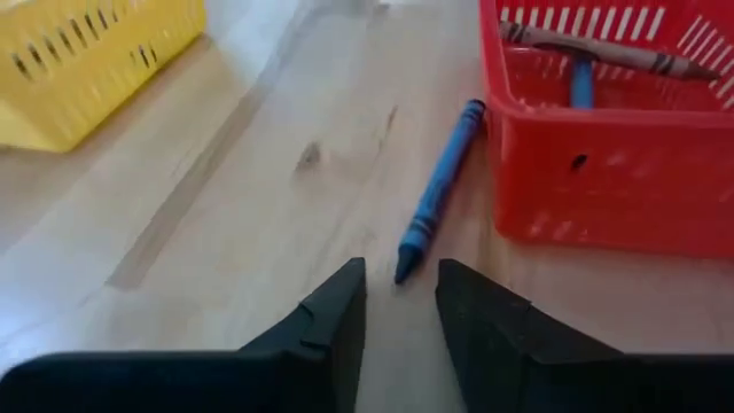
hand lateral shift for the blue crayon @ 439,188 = 14 mm right
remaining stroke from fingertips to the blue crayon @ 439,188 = 25 mm
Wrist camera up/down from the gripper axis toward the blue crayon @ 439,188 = Up
